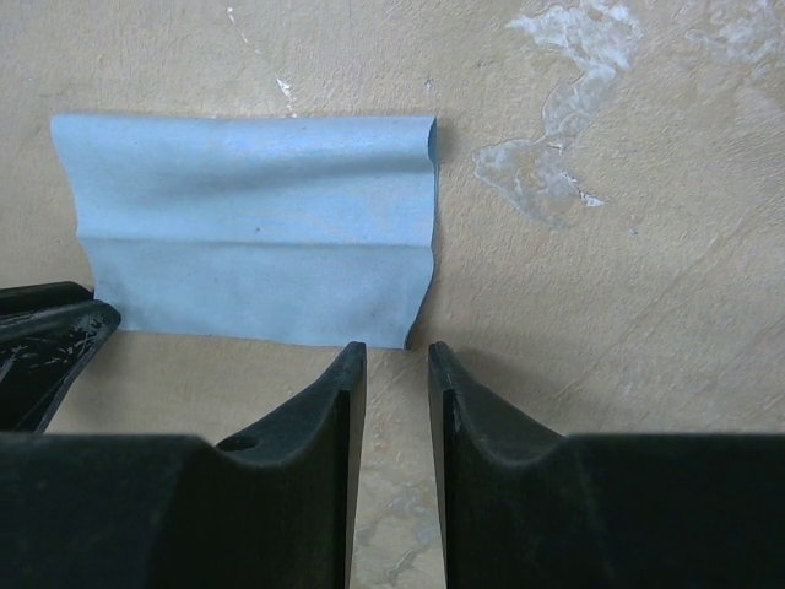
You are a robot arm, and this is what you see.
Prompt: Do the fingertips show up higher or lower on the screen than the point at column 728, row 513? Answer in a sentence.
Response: In the photo, the fingertips appear higher than the point at column 728, row 513.

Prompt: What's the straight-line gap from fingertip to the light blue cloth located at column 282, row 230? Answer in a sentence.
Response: The distance separating the light blue cloth from the fingertips is 56 millimetres.

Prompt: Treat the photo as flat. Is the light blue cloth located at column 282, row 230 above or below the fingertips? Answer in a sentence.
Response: The light blue cloth located at column 282, row 230 appears above the fingertips in the photo.

